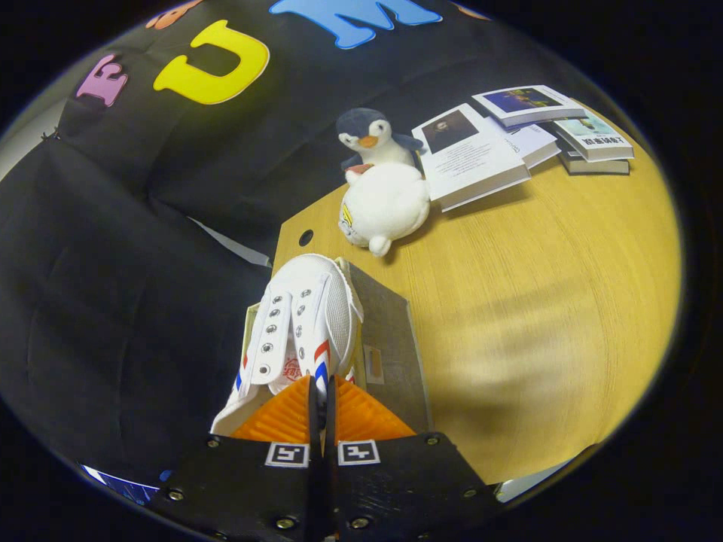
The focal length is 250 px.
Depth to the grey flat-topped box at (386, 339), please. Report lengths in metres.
roughly 0.259 m
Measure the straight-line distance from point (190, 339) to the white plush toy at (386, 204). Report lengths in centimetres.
roughly 82.9 cm
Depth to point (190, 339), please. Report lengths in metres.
roughly 0.700 m
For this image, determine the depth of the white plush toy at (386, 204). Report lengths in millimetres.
roughly 387 mm
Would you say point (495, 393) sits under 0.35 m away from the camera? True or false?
true
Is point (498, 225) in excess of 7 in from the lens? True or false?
true
